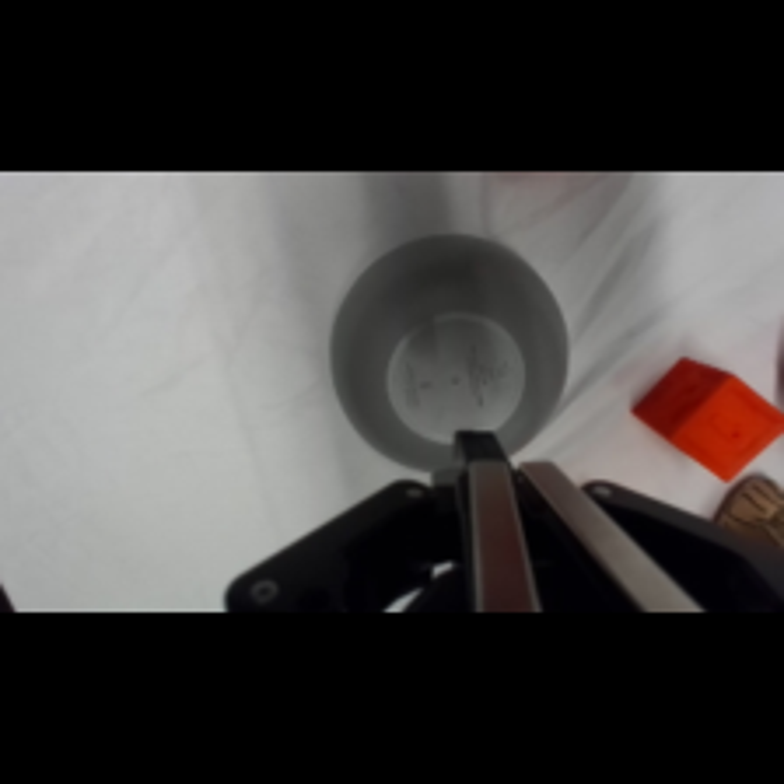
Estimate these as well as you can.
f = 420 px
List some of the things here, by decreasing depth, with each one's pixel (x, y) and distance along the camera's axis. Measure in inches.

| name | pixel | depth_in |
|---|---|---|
| brown patterned object | [754, 509] | 13.3 |
| orange cube | [708, 414] | 11.1 |
| gray metal cup | [442, 337] | 10.1 |

